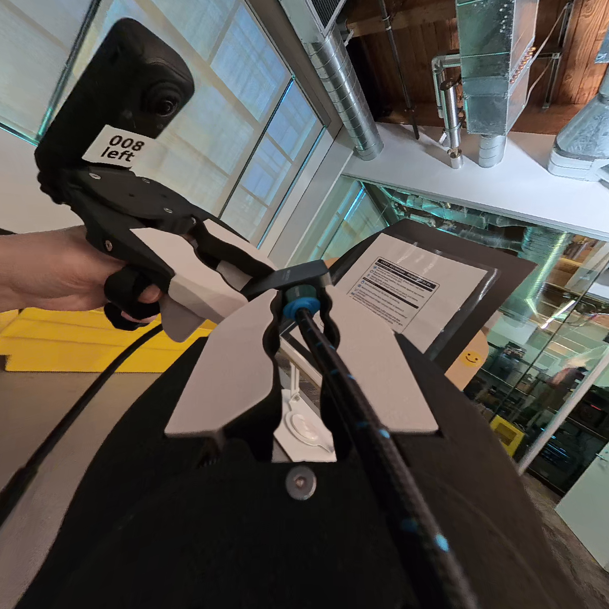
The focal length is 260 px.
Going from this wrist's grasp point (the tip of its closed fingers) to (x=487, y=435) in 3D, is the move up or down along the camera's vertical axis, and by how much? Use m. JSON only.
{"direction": "down", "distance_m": 0.039}

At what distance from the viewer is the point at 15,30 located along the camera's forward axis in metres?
1.654

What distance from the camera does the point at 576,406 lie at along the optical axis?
4.120 m

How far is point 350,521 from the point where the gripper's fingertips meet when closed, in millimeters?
110

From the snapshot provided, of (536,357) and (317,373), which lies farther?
(536,357)

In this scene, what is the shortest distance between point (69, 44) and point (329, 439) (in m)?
3.025

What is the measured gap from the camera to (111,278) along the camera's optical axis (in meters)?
0.151

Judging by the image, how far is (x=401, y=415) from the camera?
0.067 metres

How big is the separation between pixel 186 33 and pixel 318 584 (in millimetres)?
3350

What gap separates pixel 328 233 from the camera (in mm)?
4588

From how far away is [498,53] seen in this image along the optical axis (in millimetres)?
1583

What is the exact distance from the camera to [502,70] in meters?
1.662

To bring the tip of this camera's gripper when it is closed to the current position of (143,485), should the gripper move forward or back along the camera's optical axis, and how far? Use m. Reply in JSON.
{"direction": "back", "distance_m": 0.092}

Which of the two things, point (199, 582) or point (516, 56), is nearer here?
point (199, 582)

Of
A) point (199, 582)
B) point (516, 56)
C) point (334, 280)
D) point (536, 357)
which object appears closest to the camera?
point (199, 582)

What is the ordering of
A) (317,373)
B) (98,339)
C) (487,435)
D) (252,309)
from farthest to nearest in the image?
(317,373), (98,339), (252,309), (487,435)

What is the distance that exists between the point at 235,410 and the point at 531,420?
616.8 cm

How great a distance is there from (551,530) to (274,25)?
5.848 metres

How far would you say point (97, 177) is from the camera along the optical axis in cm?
15.8

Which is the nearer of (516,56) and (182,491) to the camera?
(182,491)

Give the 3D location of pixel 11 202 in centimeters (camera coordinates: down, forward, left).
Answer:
(-77.8, 194.4, 222.6)

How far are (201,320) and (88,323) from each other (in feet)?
0.861

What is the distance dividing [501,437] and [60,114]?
6.440 m

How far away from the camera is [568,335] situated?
392.4 cm

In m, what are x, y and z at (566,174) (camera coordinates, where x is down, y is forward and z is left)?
(-1.088, 2.146, -2.196)

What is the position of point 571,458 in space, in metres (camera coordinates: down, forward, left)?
(2.431, 4.041, -4.217)

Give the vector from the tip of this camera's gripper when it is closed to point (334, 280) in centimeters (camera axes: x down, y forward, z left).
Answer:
(-4.3, 37.6, -6.2)
